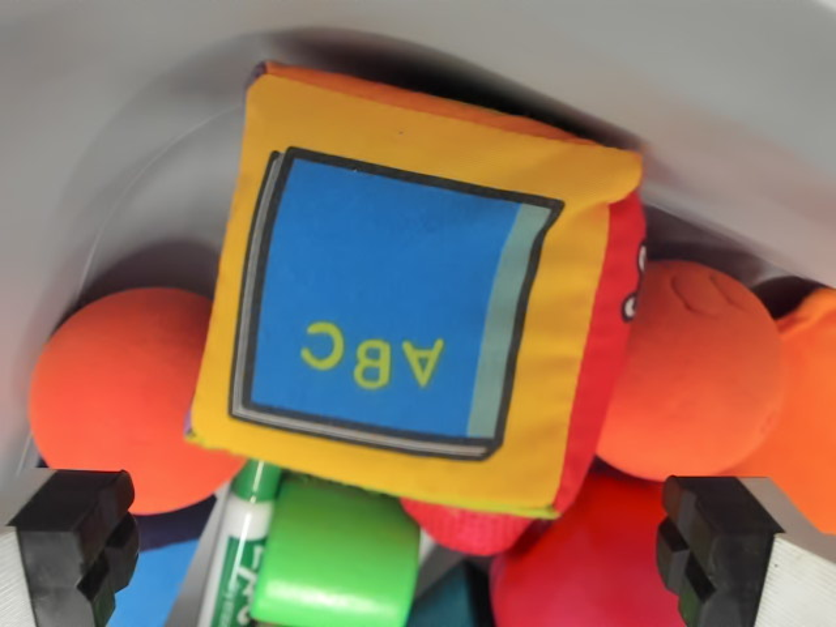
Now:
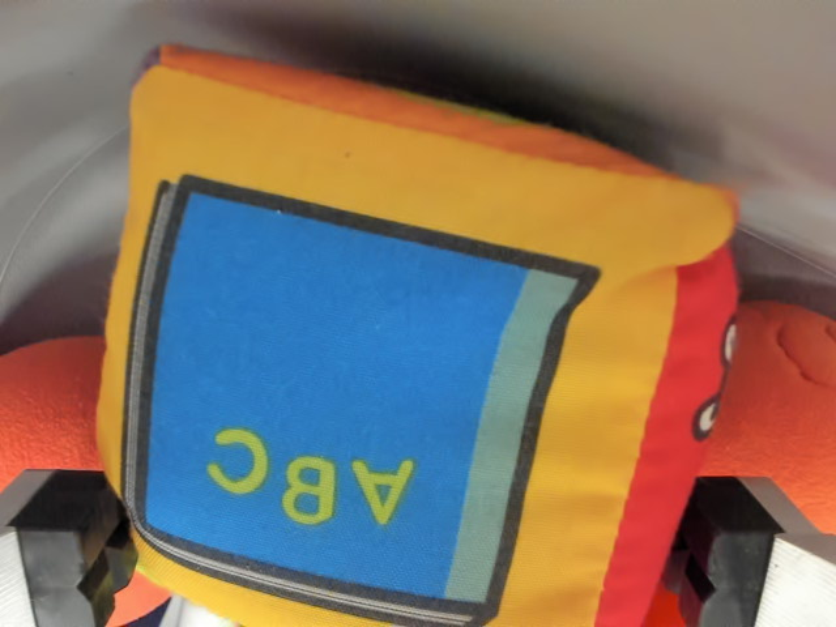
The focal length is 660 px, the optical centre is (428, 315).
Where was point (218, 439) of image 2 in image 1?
[309, 330]
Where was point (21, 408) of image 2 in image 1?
[123, 338]
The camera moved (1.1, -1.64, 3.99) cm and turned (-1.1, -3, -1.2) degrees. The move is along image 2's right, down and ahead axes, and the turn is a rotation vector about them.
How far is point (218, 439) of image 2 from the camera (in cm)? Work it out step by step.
Same point in image 1: (309, 330)
Lens distortion: small
Without the rotation = (309, 330) rotated by (1.1, 3, 1.2) degrees = (344, 315)
Shift in x = 344 − 218 = 126 px
Pixels from centre = 344 − 428 = -84 px
Depth = (focal length × move right − pixels from centre × move ahead) / shift = (660 × 1.1 − (-84) × 3.99) / 126 = (726 − (-335.16)) / 126 = 1061.16 / 126 = 8.4 cm
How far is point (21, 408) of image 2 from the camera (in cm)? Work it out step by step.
Same point in image 1: (123, 338)
Lens distortion: small
Without the rotation = (123, 338) rotated by (1.1, 3, 1.2) degrees = (164, 319)
Shift in x = 164 − 21 = 143 px
Pixels from centre = 164 − 428 = -264 px
Depth = (focal length × move right − pixels from centre × move ahead) / shift = (660 × 1.1 − (-264) × 3.99) / 143 = (726 − (-1053.36)) / 143 = 1779.36 / 143 = 12.4 cm
